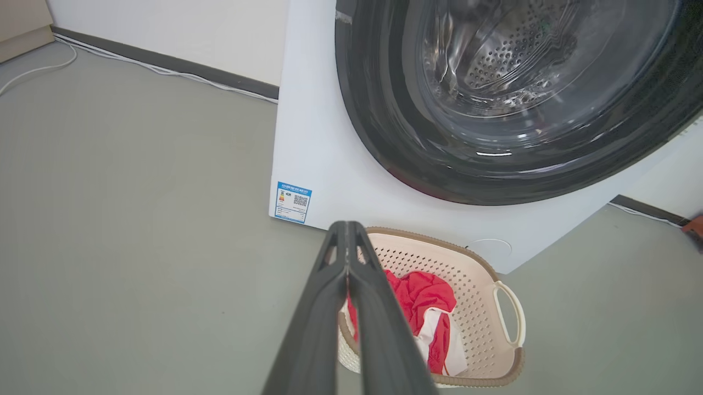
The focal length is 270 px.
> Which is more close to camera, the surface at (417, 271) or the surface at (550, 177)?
Should be the surface at (550, 177).
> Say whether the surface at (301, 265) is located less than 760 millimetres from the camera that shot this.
Yep.
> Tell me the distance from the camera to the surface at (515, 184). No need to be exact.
I'd say 427 millimetres.
